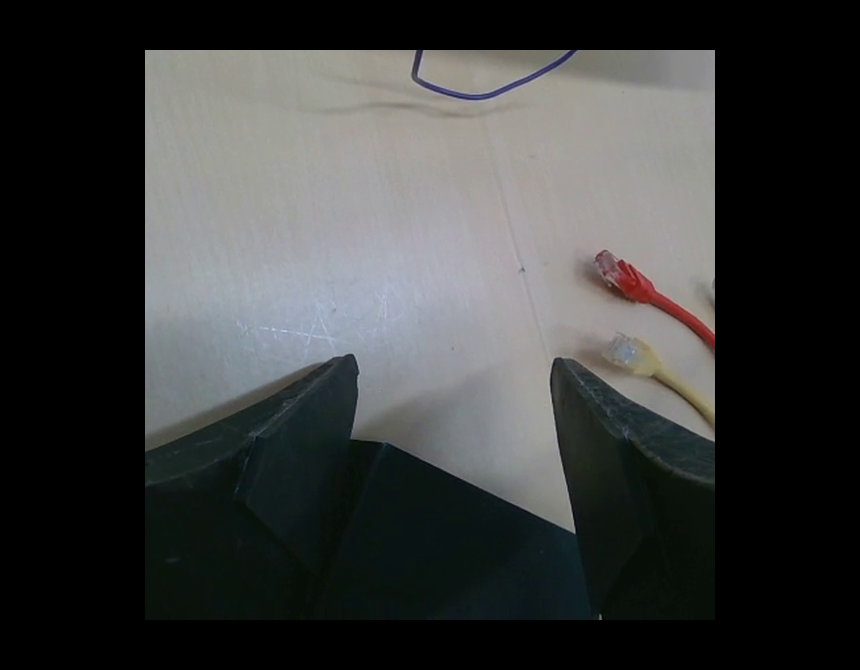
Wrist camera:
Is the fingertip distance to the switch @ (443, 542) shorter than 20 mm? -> no
